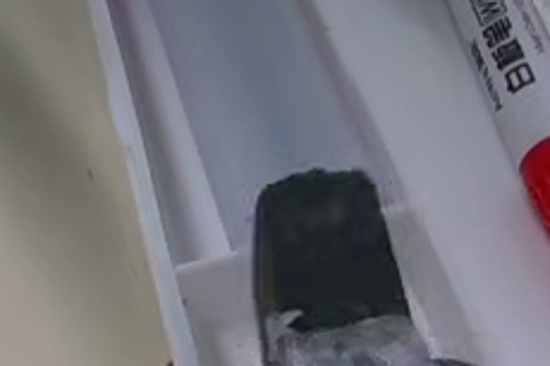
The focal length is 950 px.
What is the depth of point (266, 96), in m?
0.165
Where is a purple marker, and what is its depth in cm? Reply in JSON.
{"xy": [261, 96], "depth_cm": 16.5}
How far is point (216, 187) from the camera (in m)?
0.161
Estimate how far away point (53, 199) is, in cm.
16.6
